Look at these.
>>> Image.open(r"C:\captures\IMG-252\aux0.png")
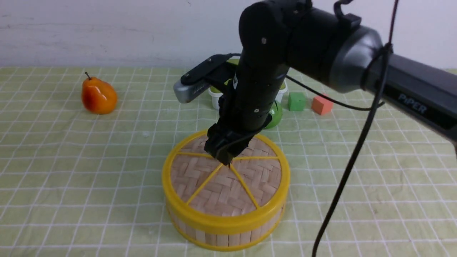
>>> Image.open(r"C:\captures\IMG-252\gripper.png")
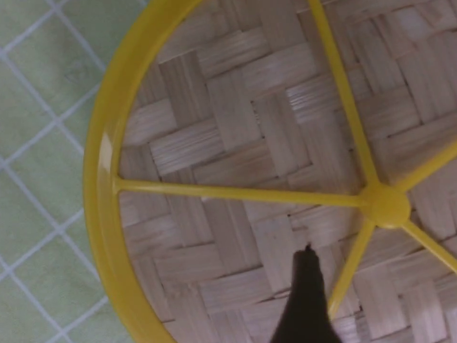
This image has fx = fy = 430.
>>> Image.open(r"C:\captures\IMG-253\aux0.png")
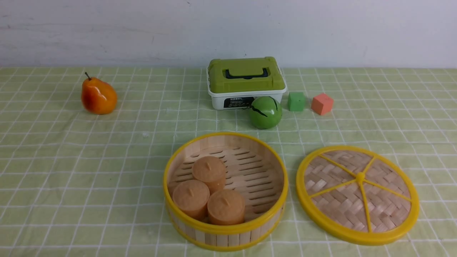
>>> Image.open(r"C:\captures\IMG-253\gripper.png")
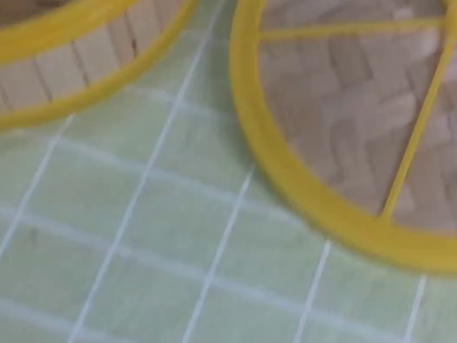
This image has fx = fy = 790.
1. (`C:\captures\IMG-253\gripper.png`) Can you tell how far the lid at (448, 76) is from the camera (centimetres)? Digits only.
38.7
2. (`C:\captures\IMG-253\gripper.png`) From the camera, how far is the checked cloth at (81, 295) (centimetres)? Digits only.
38.0
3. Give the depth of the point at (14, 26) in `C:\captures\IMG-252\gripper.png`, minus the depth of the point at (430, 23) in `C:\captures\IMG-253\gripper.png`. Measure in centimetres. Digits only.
-17.3
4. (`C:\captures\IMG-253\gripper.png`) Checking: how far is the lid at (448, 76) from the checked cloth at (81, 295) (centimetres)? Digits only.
20.8
